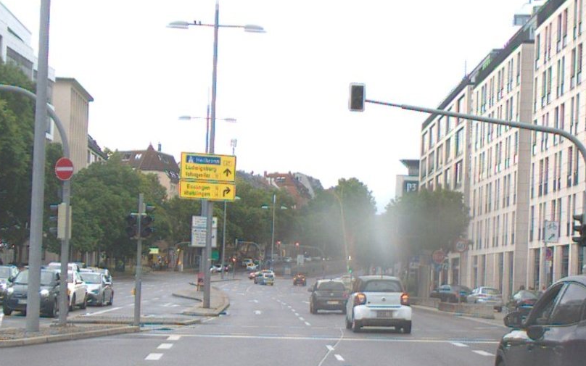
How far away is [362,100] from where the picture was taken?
32168 millimetres

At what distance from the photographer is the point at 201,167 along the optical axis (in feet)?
175

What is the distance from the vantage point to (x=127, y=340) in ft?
82.1

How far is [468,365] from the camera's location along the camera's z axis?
20122mm

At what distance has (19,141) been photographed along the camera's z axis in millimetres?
62124

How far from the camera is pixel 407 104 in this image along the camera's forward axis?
32.4 meters

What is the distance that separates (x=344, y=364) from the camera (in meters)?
20.0

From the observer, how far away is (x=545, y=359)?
1039 cm
